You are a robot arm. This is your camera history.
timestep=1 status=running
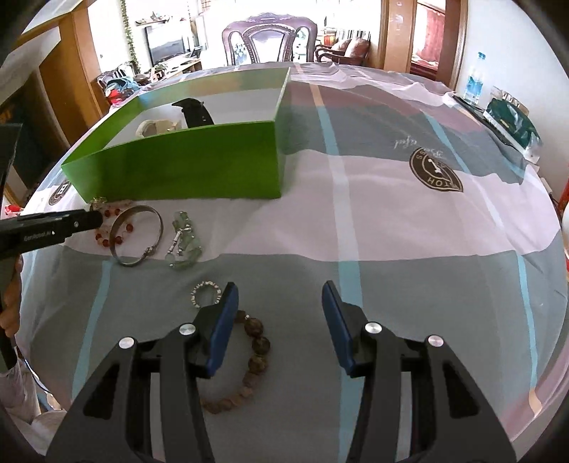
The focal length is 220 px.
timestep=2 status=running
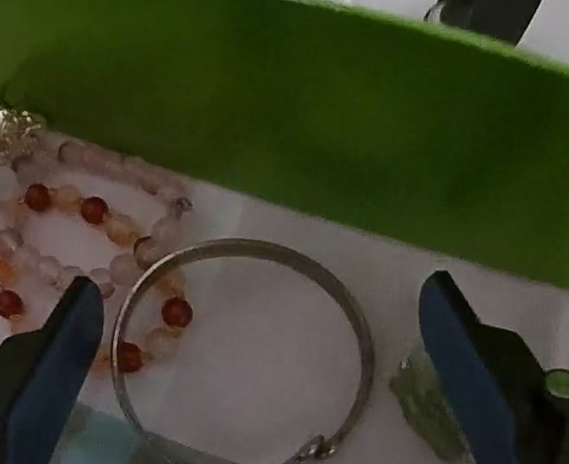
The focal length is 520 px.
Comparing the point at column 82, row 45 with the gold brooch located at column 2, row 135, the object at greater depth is the gold brooch located at column 2, row 135.
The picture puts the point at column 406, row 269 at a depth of fourteen centimetres.
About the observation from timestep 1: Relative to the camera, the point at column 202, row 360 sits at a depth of six centimetres.
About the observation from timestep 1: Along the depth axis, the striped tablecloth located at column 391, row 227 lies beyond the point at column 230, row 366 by five centimetres.
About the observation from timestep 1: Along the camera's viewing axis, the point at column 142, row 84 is two hundred twenty-two centimetres out.
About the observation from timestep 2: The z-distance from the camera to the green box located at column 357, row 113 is ten centimetres.
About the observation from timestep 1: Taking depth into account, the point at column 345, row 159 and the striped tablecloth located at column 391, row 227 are ten centimetres apart.
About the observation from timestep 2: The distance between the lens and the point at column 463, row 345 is nine centimetres.
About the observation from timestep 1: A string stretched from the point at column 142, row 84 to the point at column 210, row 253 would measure three hundred sixty-six centimetres.
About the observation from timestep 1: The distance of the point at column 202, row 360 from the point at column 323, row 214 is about fourteen centimetres.
